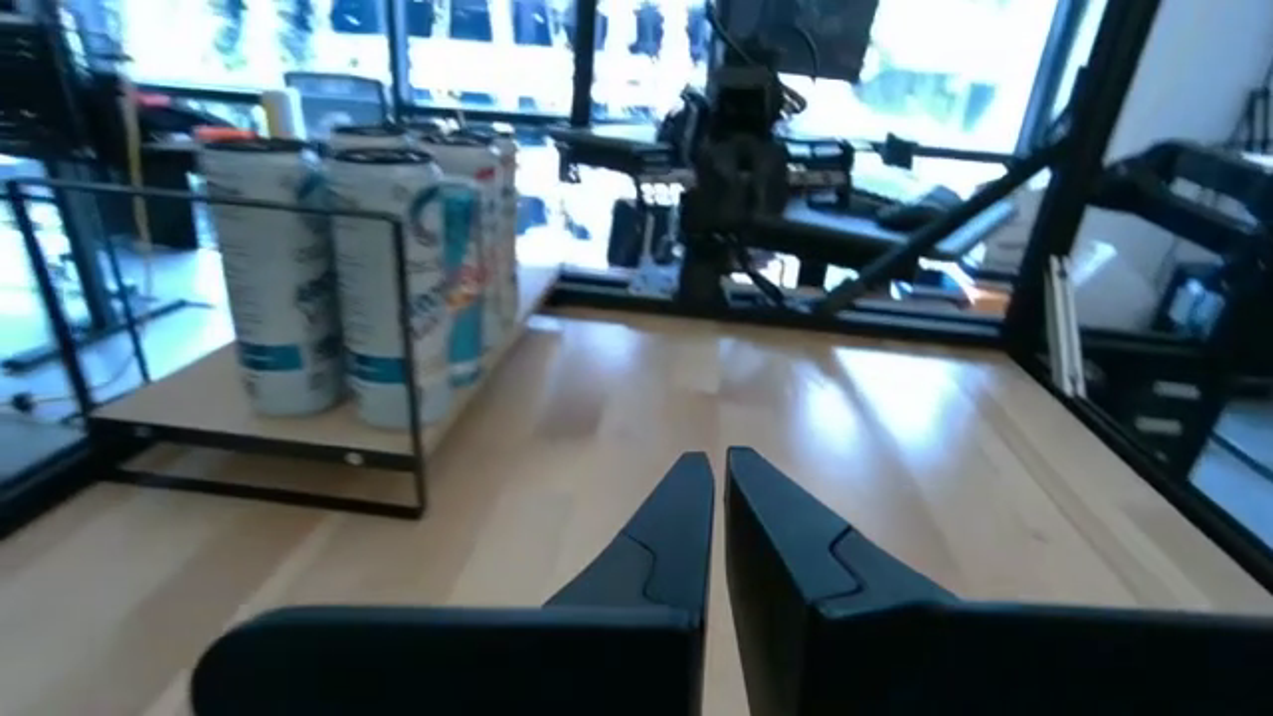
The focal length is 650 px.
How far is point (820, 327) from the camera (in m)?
0.727
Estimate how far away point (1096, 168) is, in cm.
63.1
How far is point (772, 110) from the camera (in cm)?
53.5
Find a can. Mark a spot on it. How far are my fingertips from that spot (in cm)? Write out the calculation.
Where the fingertips would meet: pixel (702, 477), depth ≈ 11.0 cm
Can: pixel (386, 179), depth ≈ 31.8 cm
Forward = object depth − fingertip depth = 31.8 − 11.0 = 20.8 cm
Right of the fingertips ≈ -13.7 cm
Down from the fingertips ≈ -11.1 cm
Total distance = √(forward² + right² + down²) = √(20.8² + (-13.7)² + (-11.1)²) = 27.3 cm
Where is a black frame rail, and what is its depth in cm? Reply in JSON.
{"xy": [122, 436], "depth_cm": 37.9}
